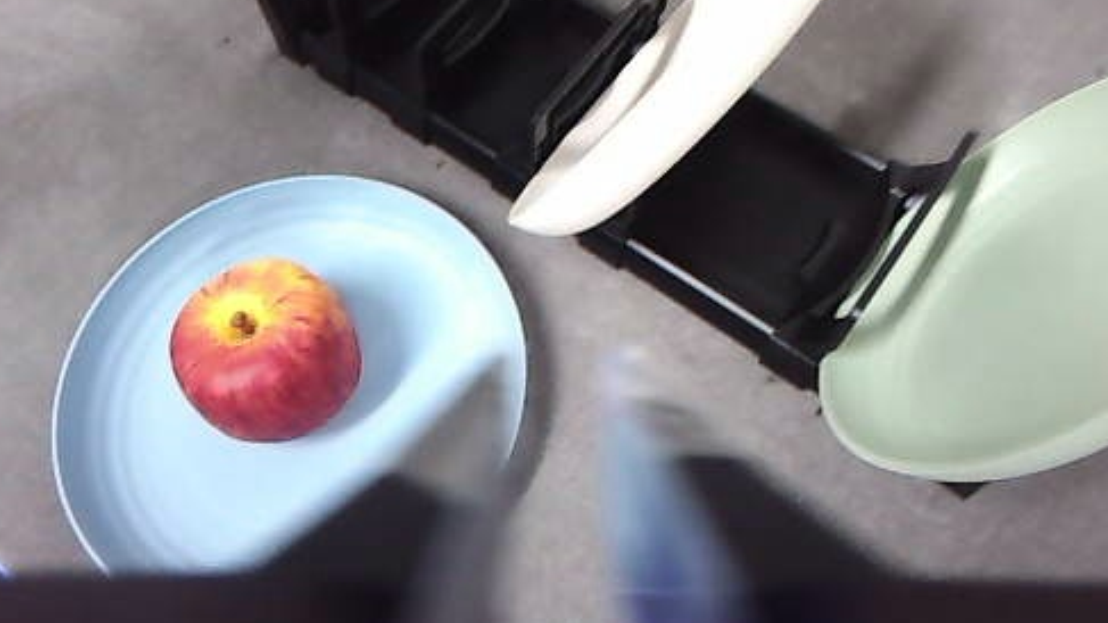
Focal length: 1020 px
In reality, the apple is 2.9in wide.
From where the picture was taken, the green plate near [1084, 278] is about 15.2in away.
The camera is separated from the blue plate near [160, 489] by 17.1in.
